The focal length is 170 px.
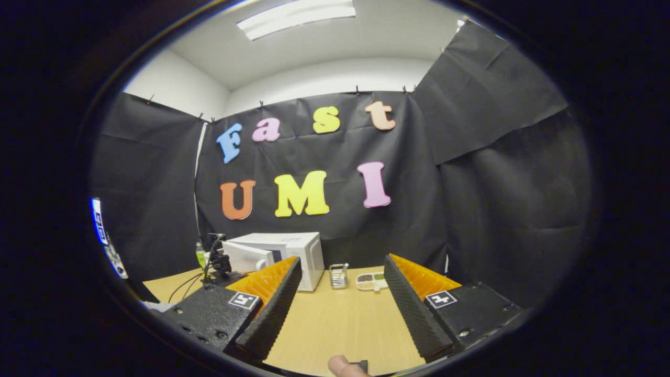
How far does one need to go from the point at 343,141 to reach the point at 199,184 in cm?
115.9

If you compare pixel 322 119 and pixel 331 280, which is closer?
pixel 331 280

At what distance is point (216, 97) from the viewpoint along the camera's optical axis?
1458mm

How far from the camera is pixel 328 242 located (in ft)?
3.160

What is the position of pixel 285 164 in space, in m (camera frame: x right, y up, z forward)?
(-0.346, 0.205, 1.070)

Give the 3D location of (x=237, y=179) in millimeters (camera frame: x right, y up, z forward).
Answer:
(-707, 97, 1047)

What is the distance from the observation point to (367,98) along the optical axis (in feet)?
3.575

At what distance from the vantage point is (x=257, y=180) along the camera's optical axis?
3.470 feet

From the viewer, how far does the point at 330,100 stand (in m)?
1.108

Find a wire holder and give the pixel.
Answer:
(338, 276)

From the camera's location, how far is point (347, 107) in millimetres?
1092

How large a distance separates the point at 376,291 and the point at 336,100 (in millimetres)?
1366

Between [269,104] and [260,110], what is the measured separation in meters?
0.090

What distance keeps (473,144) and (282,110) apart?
129.8cm

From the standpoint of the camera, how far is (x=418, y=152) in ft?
3.168

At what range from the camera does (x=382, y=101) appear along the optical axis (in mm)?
1064

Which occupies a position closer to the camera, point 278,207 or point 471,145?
point 471,145

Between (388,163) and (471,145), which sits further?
(388,163)
